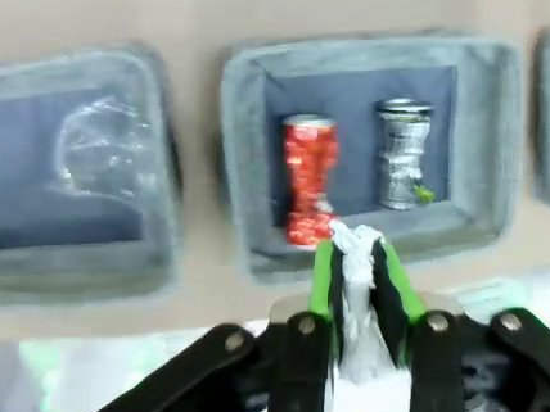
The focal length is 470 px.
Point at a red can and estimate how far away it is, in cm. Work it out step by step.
Pixel: (311, 148)
Edges: (310, 114), (310, 247)
Size in pixels = 247 − 114 = 133 px
Real size ≈ 12.7 cm
Depth = focal length × real size ÷ size in pixels = 470 × 12.7 ÷ 133 = 44.9 cm
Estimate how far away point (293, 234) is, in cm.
43.8
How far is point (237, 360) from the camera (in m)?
0.099
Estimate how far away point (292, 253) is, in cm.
48.7
